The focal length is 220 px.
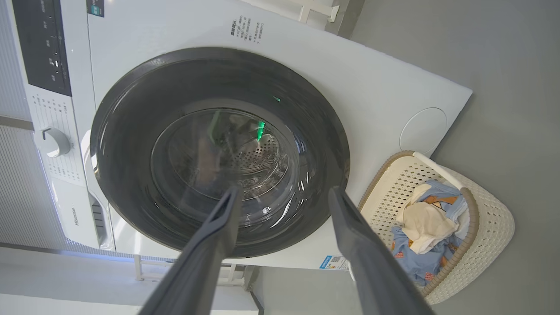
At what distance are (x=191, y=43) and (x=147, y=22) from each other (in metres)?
0.062

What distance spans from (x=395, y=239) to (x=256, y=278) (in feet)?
5.076

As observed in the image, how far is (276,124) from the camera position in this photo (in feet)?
1.243

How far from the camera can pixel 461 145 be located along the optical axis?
432mm

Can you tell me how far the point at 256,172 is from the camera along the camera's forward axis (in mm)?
495

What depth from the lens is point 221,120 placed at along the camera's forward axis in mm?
410

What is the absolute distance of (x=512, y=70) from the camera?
1.198 ft

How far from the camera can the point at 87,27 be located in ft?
0.951

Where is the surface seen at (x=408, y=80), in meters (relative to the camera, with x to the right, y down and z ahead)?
(0.224, -0.133, 0.379)

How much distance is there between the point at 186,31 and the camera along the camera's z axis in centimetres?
30.7

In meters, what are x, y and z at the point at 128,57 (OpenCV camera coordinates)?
(-0.222, -0.147, 0.315)

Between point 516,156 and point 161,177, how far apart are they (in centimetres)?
62.8

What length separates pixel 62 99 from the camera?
0.334 meters

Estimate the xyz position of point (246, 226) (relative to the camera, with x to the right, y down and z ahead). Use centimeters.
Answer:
(-7.6, 15.8, 50.1)

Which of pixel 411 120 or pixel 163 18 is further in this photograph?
pixel 411 120

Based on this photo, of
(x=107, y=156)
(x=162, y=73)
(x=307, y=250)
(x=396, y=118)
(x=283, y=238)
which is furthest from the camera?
(x=307, y=250)

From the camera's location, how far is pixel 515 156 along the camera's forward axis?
1.121 feet

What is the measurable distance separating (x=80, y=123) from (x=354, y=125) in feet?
1.562

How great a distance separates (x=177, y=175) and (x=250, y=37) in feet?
0.991

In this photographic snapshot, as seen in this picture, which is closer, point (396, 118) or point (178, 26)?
point (178, 26)

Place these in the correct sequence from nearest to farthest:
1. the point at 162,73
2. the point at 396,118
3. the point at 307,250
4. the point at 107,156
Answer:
the point at 162,73, the point at 107,156, the point at 396,118, the point at 307,250

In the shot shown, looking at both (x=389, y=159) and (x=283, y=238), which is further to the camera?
(x=283, y=238)

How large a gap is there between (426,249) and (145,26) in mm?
563
